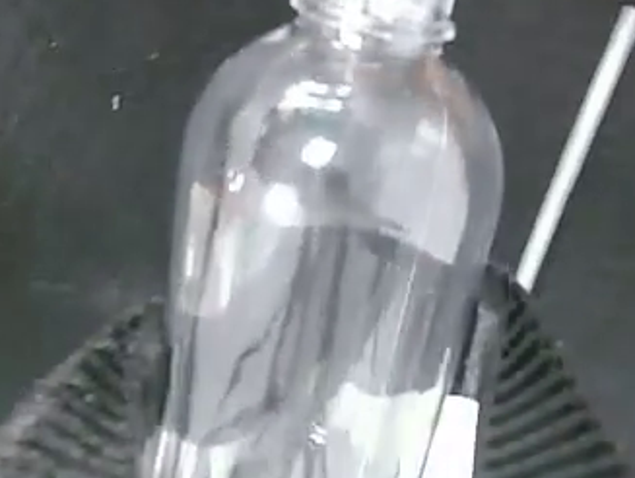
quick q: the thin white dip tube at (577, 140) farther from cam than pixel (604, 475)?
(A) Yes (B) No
A
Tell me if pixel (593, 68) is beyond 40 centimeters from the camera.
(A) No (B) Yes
A
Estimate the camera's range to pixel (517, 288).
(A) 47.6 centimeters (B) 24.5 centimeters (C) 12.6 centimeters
C
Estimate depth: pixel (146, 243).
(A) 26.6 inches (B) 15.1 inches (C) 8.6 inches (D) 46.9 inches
C
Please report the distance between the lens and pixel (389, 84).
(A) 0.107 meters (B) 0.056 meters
A
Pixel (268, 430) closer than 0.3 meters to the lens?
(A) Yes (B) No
A
